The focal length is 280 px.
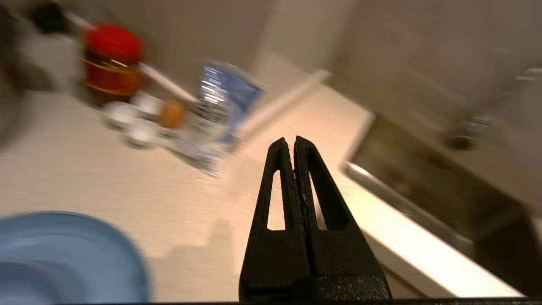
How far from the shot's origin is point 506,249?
0.543m

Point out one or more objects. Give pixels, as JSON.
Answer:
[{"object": "red-capped bottle", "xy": [111, 64]}, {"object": "egg", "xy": [172, 114]}, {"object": "pale-blue plate", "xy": [72, 250]}, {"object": "blue-and-white bag", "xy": [219, 106]}]

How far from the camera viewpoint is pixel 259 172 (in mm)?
489

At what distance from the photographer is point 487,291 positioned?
42.1cm
